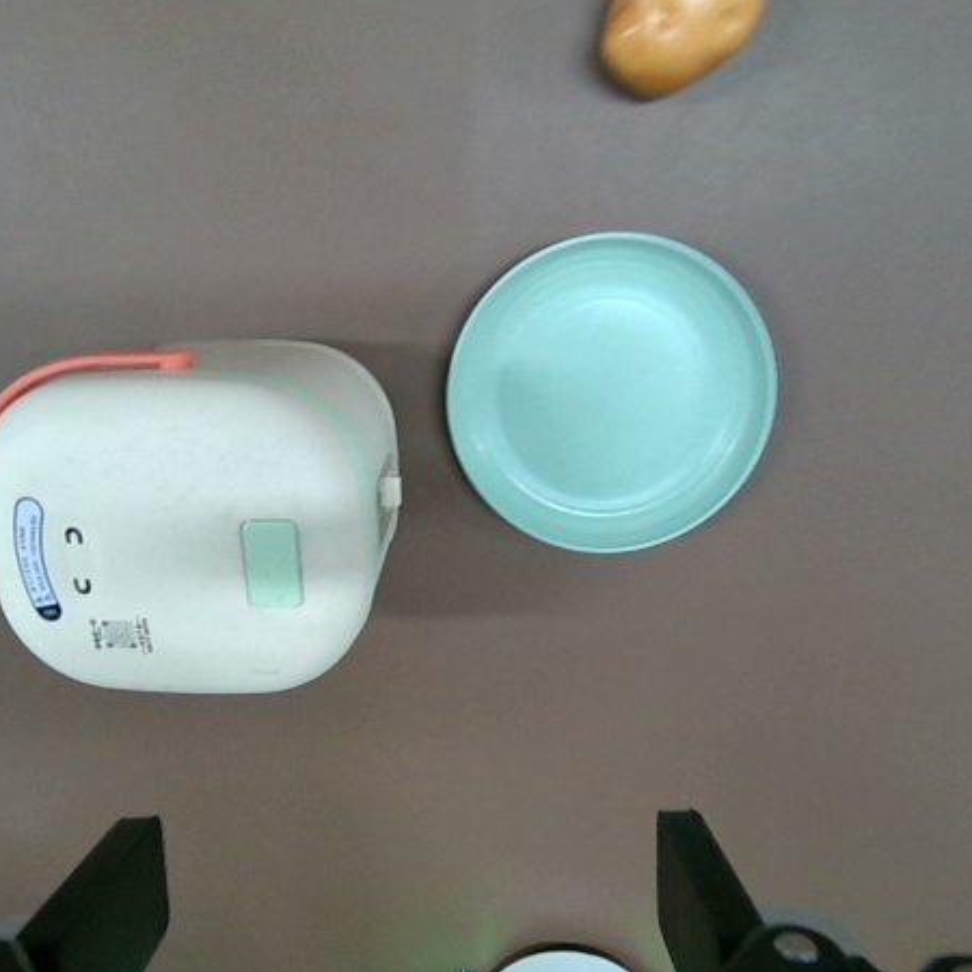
<question>Does a rightward nudge carry the potato away from the centre or toward the centre of the image?</question>
<answer>away from the centre</answer>
<question>To tow the potato closer to the centre of the photo, which side of it should the rope be tied to, right or left?</question>
<answer>left</answer>
